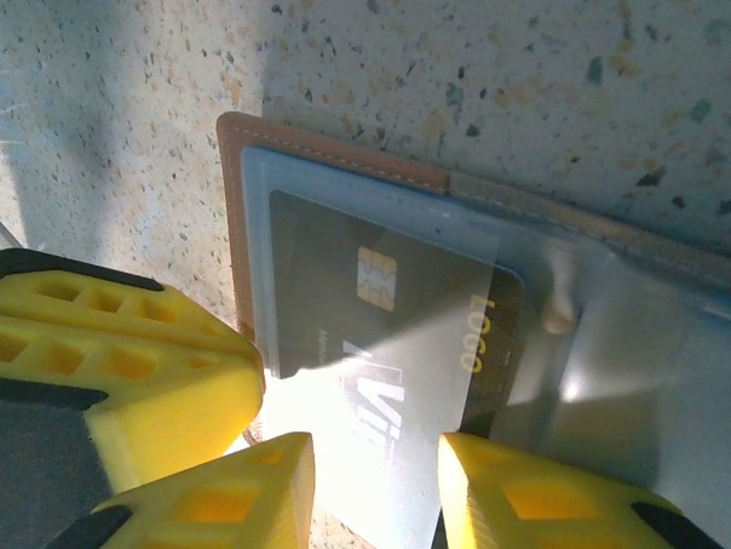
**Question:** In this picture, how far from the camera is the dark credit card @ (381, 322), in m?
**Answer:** approx. 0.093 m

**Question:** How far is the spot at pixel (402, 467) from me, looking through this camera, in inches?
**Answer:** approx. 4.2 in

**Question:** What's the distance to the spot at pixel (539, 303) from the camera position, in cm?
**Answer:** approx. 7.0 cm

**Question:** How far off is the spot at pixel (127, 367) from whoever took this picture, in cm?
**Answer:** approx. 9.9 cm

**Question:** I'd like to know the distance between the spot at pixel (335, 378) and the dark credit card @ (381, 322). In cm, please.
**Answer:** approx. 2.5 cm

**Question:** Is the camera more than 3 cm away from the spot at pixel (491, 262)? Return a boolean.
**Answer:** true

